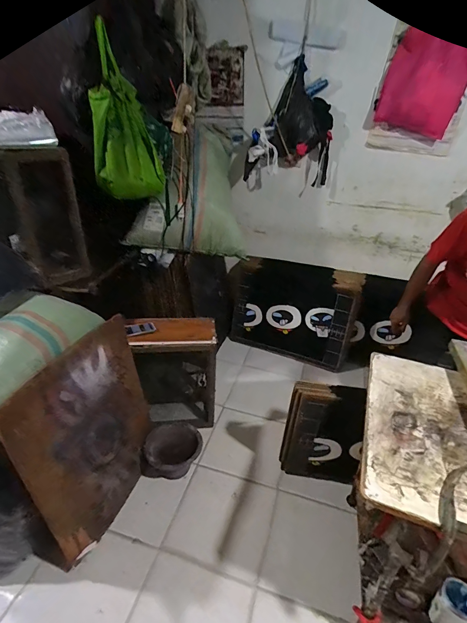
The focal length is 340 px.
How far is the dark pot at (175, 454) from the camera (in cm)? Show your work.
Edge pixels: (142, 449), (201, 449)
Actual size ~ 29.0 cm
Size in the image = 201 - 142 = 59 px
Depth = focal length * actual size / size in the image = 340 * 29.0 / 59 = 167.1 cm
